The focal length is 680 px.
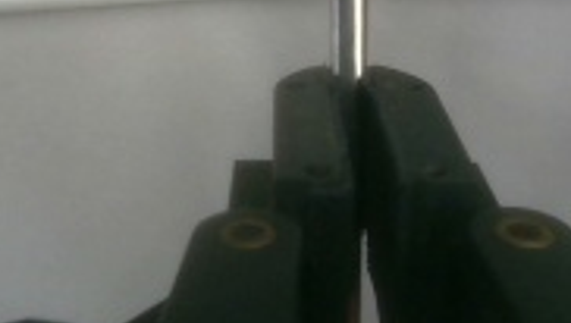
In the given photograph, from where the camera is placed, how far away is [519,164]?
0.131m

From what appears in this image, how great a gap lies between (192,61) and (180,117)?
0.012 meters

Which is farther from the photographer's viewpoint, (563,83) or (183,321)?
(563,83)

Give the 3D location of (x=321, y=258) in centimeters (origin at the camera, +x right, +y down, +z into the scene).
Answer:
(0.4, 1.0, 7.6)

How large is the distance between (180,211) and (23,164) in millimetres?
33

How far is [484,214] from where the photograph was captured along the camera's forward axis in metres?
0.073

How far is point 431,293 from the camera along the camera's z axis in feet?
0.249

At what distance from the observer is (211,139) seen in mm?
135

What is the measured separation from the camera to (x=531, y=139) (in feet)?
0.429

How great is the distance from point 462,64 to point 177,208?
0.062 meters

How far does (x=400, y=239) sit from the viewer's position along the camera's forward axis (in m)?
0.075

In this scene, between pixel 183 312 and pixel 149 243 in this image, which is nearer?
pixel 183 312

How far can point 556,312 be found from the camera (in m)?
0.059

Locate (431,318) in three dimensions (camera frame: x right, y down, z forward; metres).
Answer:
(0.016, 0.017, 0.077)

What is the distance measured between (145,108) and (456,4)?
0.214ft

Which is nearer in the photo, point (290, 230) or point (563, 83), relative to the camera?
point (290, 230)

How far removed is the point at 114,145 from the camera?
0.449ft

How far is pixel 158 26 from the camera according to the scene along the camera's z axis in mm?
137

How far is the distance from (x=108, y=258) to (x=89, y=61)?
4.0cm

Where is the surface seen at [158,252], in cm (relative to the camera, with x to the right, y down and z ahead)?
(-2.5, 1.7, 13.6)
